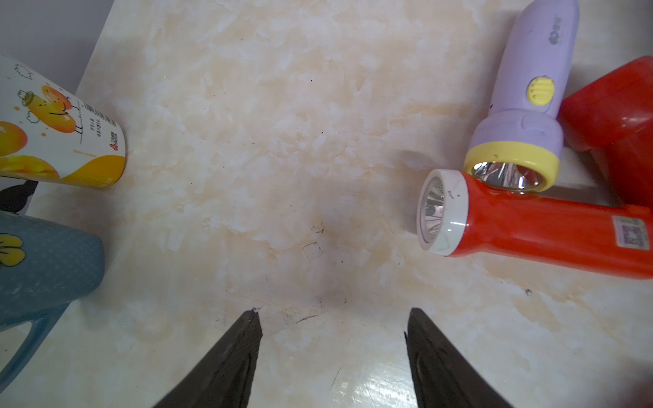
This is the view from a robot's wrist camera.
The distance between the lens and the labelled red flashlight located at (472, 218) is 114mm.
The left/right gap between the gripper fingers and the labelled red flashlight located at (472, 218) measures 72mm right.
